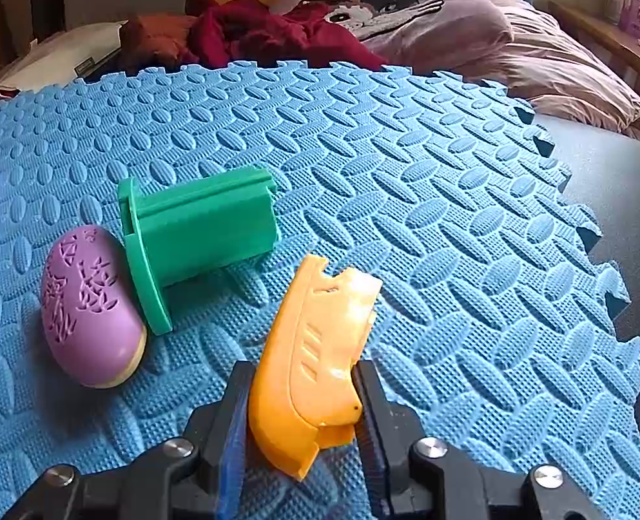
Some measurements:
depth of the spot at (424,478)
About 72 mm

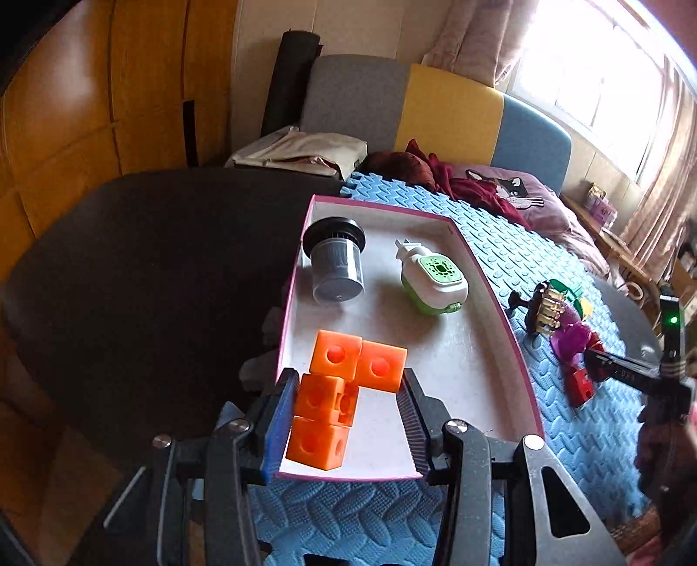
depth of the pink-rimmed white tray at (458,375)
About 205 mm

